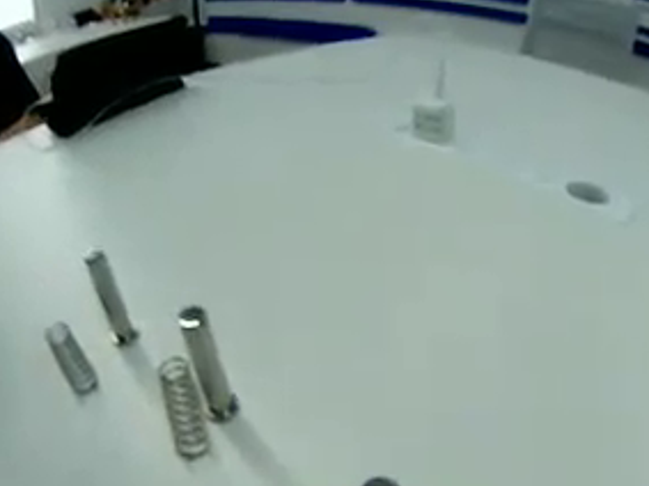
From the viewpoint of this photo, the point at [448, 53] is 90cm away.
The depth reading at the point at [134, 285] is 30cm.
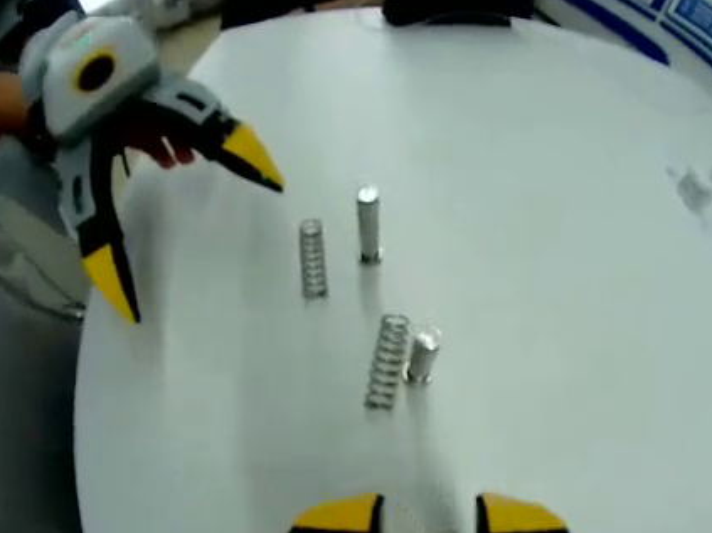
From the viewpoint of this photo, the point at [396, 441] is 17cm away.
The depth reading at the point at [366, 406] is 18cm.
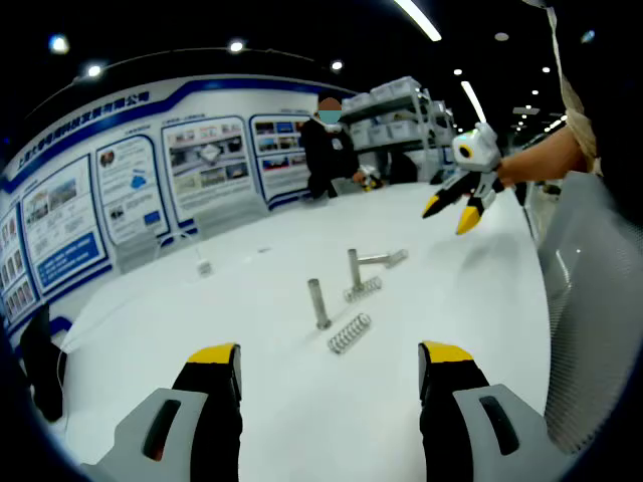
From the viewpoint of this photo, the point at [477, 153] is 25cm away.
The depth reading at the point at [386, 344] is 18cm.
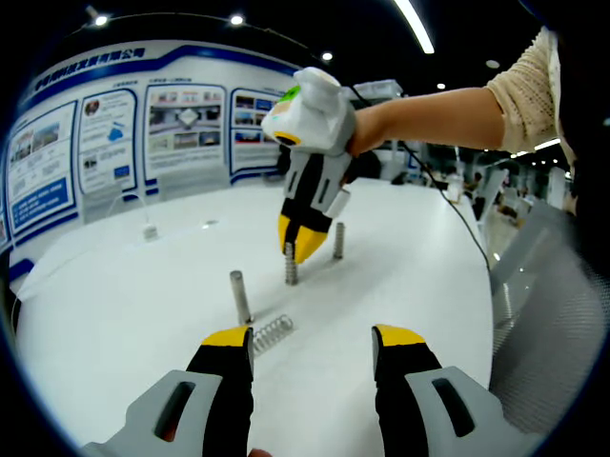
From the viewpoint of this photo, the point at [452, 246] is 36cm away.
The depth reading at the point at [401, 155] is 231cm.
